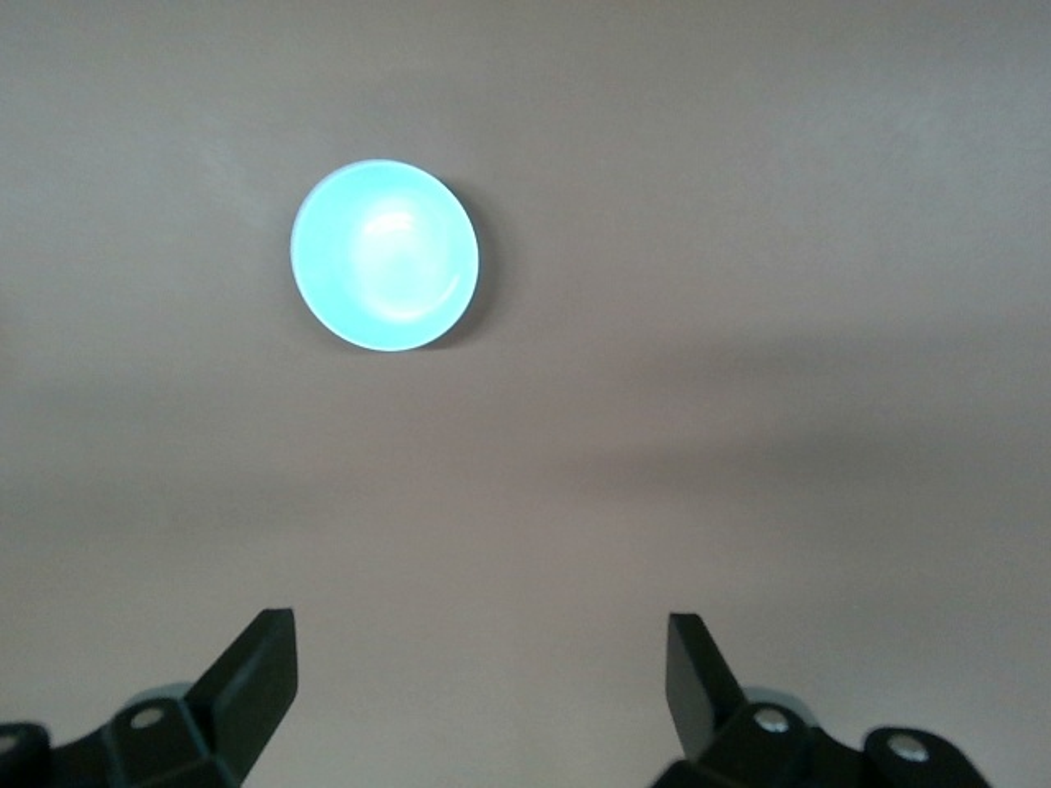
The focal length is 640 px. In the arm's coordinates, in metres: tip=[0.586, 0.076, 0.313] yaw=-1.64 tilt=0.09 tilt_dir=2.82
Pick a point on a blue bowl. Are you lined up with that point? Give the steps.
Blue bowl: pixel (385, 245)
Going straight down, the gripper lands at: (520, 389)
Gap right in the picture ≈ -0.093 m
Gap up in the picture ≈ 0.105 m
Picture right, in the arm's axes = (cos(yaw), sin(yaw)) = (cos(-1.64), sin(-1.64)) = (-0.069, -0.998)
Picture up, in the arm's axes = (-sin(yaw), cos(yaw)) = (0.998, -0.069)
Move = gap right * picture right + gap up * picture up = -0.093 * (-0.069, -0.998) + 0.105 * (0.998, -0.069) = (0.111, 0.086) m
Target = tip + move = (0.586, 0.076) + (0.111, 0.086) = (0.697, 0.162) m
Length of the move = sqrt(0.111^2 + 0.086^2) = 0.140 m
Lined up (within 0.02 m)? 0.140 >= 0.02, so no
